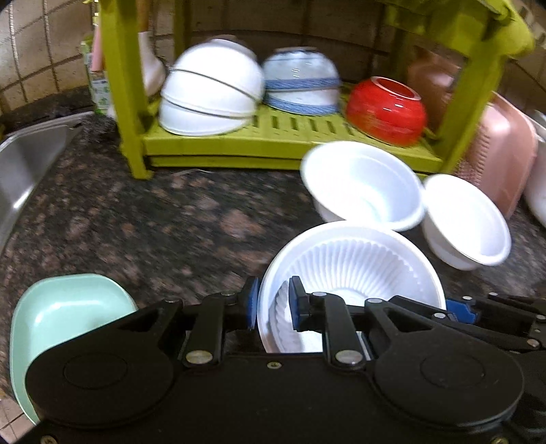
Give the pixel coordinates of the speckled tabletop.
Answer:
[143, 225]

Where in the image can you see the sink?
(24, 164)

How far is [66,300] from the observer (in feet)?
0.521

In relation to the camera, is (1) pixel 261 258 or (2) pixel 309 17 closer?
(1) pixel 261 258

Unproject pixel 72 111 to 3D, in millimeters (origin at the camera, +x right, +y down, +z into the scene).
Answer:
(-494, -268, 425)

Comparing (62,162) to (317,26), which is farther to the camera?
(317,26)

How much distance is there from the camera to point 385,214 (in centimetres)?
27.4

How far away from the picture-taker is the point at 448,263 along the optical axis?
0.229 metres

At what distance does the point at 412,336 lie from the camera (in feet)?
0.205

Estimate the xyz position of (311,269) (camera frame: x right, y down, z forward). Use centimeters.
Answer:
(2.6, 3.5, 18.4)

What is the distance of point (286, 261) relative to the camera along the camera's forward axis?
0.166m

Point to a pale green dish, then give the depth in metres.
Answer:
(65, 311), 0.158 metres

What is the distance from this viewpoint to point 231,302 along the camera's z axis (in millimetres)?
105

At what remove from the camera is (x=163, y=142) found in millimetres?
260

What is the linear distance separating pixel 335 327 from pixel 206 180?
0.258 m

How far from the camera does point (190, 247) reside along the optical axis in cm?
23.7

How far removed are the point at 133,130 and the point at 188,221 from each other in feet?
0.394

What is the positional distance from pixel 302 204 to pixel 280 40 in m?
0.358

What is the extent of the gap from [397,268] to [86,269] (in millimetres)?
287

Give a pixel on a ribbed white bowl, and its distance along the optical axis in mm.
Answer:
(355,270), 192 mm

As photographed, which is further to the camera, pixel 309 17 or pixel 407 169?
pixel 309 17
